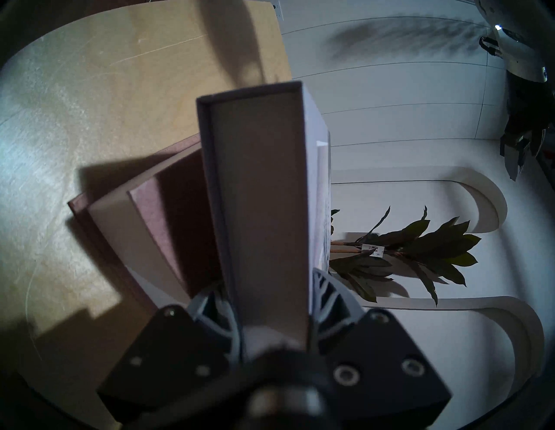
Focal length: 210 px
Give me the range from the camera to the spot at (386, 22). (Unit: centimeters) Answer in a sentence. In this image, the depth of the spot at (386, 22) is roughly 134.5 centimeters.
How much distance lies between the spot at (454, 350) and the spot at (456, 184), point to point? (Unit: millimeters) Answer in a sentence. The direct distance between the spot at (454, 350) and the spot at (456, 184) works out to 1532 millimeters.
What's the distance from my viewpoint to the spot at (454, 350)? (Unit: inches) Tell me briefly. The depth of the spot at (454, 350) is 40.5 inches.
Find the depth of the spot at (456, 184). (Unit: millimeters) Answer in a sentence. Seen from the camera, the spot at (456, 184) lies at a depth of 1821 millimeters.
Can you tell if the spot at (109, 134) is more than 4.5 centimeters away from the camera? Yes.
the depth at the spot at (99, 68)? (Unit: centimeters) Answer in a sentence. Looking through the camera, the spot at (99, 68) is about 7.5 centimeters away.
